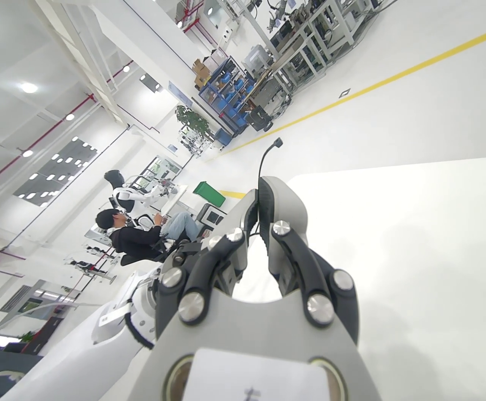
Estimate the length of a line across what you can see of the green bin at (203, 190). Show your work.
Actual span: about 48.0 cm
Opposite edges: (197, 186), (224, 201)
Span in the image = sqrt((224 - 197)^2 + (201 - 186)^2) = 31 px
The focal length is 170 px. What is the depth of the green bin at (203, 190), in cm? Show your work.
Distance = focal length * actual span / span in the image = 170 * 48.0 / 31 = 263.2 cm
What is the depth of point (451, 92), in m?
1.116
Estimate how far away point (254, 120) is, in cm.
371.3
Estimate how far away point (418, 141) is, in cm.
108.7
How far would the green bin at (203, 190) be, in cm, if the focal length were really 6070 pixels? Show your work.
Distance = focal length * actual span / span in the image = 6070 * 48.0 / 31 = 9398.7 cm
